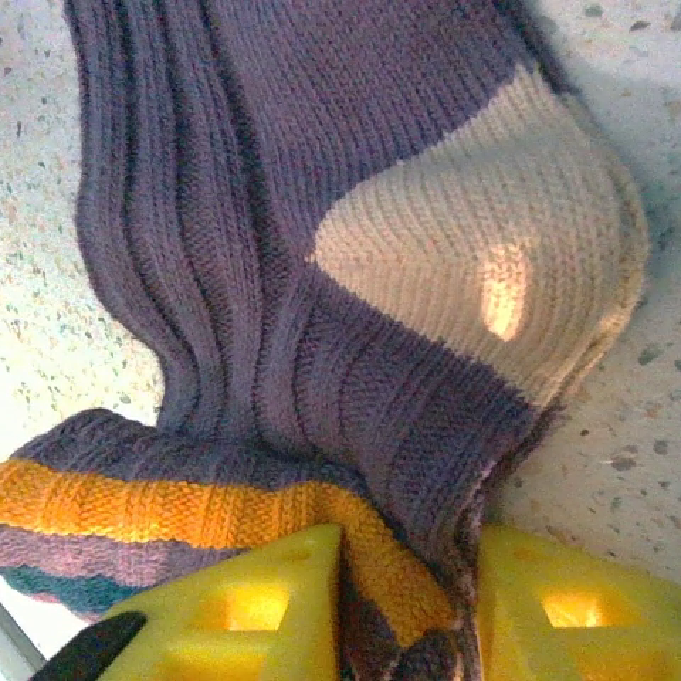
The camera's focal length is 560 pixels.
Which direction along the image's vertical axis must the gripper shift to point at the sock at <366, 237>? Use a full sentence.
In this camera frame, the fingers aim at the sock at <366, 237> once they move up.
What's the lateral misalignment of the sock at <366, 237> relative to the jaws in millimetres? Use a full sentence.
The left/right displacement of the sock at <366, 237> relative to the tool tip is 7mm left.
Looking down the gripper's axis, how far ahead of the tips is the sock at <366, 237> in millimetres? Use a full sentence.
The fingertips would draw level with the sock at <366, 237> after a forward move of 14mm.
